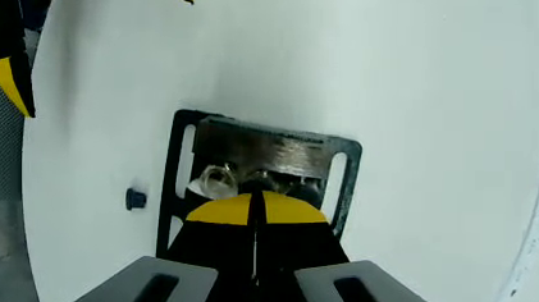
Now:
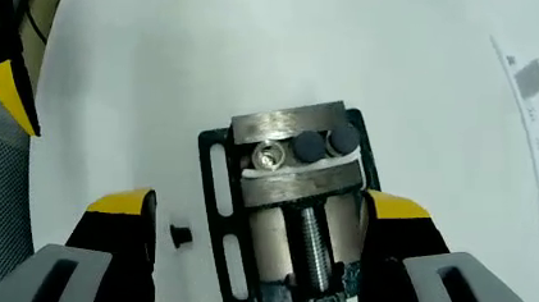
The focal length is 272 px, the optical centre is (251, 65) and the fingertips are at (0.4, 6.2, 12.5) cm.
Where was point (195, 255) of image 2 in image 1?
[144, 220]
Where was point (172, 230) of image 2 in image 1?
[129, 193]
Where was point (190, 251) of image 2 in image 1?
[140, 215]
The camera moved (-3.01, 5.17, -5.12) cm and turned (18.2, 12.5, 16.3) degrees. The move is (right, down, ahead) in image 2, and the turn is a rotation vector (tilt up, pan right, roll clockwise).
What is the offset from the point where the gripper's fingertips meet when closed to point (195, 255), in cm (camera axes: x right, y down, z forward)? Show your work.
In image 1: (144, 220)
Lens distortion: too large to triangulate
Depth ≈ 16.3 cm
Right of the camera ≈ -4.2 cm
Down from the camera ≈ 14.1 cm
From the fingertips = (right, down, depth) − fingertips = (-4.2, 14.1, 16.3) − (0.4, 6.2, 12.5) = (-4.6, 7.9, 3.8) cm
Between the fingers? no
